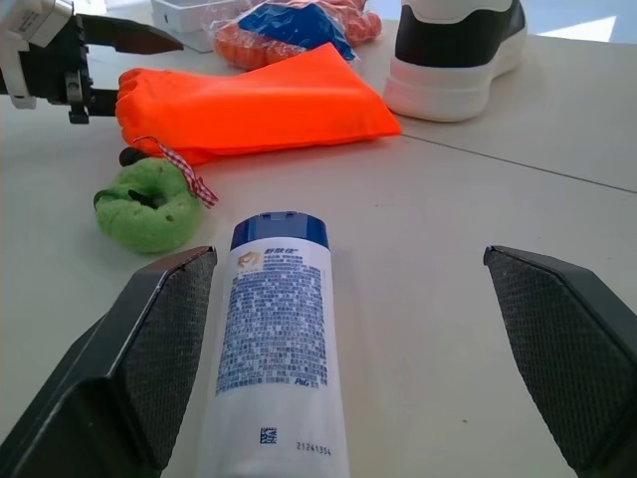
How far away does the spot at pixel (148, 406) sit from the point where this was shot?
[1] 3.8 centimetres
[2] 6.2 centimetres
2
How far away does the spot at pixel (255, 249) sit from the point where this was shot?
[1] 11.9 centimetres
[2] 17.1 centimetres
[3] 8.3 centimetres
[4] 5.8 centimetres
2
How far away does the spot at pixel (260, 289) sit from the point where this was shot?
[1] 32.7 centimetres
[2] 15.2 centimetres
2
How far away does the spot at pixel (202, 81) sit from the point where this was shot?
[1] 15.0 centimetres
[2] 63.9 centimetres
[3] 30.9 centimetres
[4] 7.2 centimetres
3
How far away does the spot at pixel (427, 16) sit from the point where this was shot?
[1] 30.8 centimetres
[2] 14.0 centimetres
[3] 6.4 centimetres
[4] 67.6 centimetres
1
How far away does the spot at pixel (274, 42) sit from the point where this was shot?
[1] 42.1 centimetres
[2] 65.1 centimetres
1
